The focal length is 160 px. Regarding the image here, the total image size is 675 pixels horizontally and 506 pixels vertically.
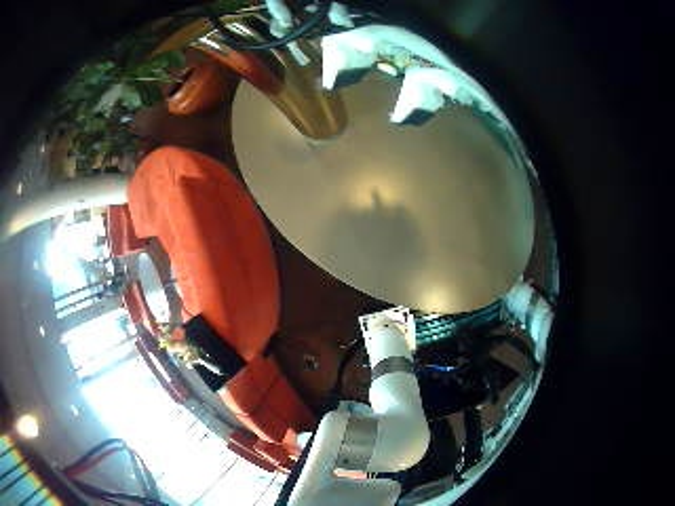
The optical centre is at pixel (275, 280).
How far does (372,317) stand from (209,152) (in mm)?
1789

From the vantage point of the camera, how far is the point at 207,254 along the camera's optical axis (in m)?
0.678

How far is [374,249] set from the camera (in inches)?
10.20

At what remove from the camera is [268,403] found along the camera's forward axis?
4.181 ft

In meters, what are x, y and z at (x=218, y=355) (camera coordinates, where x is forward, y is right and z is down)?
(0.704, -0.278, 0.368)

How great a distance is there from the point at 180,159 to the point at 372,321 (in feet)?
4.897

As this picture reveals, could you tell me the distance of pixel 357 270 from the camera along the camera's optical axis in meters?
0.286

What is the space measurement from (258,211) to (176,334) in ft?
3.202

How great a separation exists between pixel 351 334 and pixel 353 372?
0.410m

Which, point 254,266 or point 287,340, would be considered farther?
point 287,340

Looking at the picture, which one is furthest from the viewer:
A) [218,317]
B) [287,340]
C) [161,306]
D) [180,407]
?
[180,407]

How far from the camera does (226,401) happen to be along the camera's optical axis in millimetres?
1142

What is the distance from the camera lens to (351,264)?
288mm

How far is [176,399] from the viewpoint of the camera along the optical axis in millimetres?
3165

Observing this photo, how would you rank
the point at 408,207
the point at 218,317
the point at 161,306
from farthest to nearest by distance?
the point at 161,306 → the point at 218,317 → the point at 408,207

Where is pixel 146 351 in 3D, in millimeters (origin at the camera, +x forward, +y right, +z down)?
(3174, -3366, 1853)

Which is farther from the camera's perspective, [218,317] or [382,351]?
[218,317]

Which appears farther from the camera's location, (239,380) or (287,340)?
(287,340)

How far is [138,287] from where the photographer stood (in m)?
2.240

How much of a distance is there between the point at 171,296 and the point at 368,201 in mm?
1831

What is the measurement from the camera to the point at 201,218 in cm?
65.9

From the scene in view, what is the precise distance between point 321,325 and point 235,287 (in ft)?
2.393

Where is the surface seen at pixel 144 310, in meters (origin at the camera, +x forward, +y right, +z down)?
(2.339, -2.391, 0.559)
